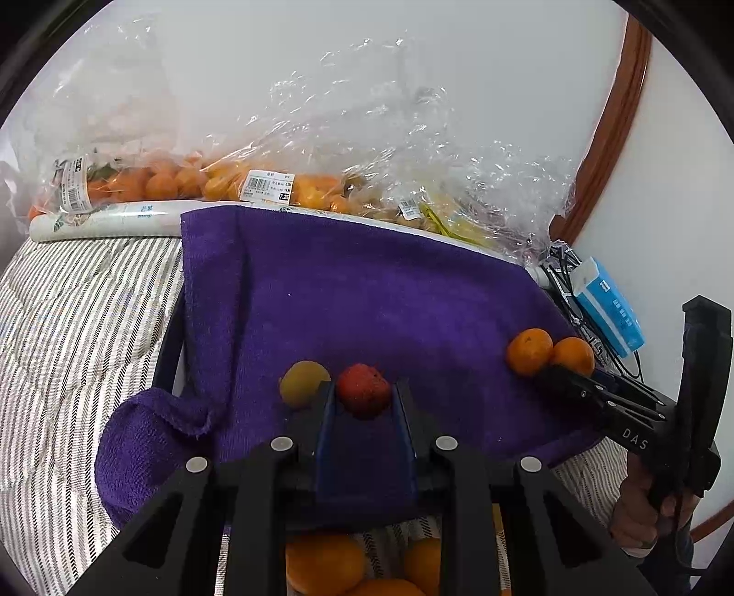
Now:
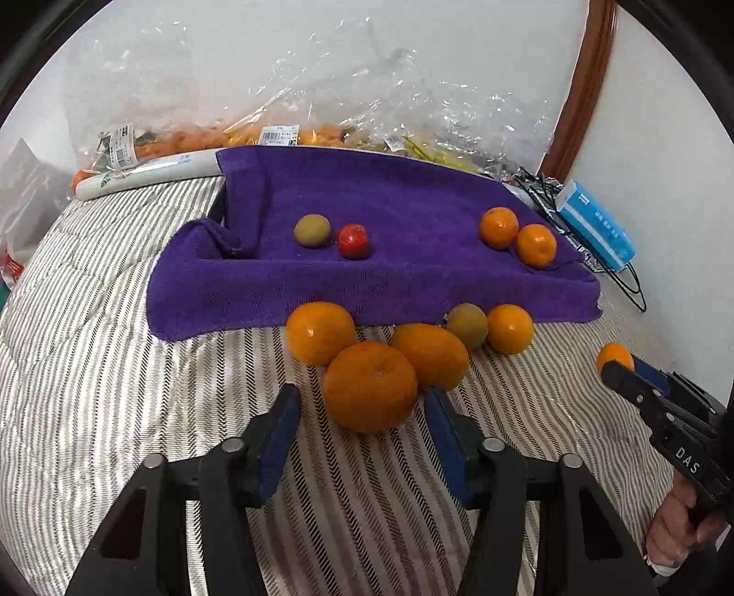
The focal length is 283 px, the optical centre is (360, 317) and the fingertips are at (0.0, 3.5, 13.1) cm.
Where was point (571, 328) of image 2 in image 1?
[586, 454]
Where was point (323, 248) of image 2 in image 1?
[316, 406]
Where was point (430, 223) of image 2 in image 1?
[449, 342]
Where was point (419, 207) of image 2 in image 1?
[435, 313]
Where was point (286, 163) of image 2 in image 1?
[273, 239]
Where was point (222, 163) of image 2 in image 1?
[185, 240]
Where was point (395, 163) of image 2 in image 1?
[411, 246]
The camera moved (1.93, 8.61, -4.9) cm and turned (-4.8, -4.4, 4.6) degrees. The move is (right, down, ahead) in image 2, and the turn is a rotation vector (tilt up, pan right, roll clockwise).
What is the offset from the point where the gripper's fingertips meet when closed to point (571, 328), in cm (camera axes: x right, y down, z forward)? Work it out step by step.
In image 1: (586, 454)
Lens distortion: too large to triangulate
Depth ≈ 21.0 cm
Right of the camera ≈ 19.7 cm
Down from the camera ≈ 0.9 cm
From the fingertips = (right, down, depth) - fingertips = (19.7, 0.9, 21.0) - (0.0, 3.5, 13.1) = (19.7, -2.6, 7.9) cm
Between the fingers? no
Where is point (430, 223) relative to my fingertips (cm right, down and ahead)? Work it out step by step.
In image 1: (449, 342)
Lens distortion: too large to triangulate
Depth ≈ 25.5 cm
Right of the camera ≈ 6.7 cm
Down from the camera ≈ -9.1 cm
From the fingertips = (right, down, depth) - fingertips = (6.7, -9.1, 25.5) - (0.0, 3.5, 13.1) = (6.7, -12.6, 12.4) cm
Between the fingers? no
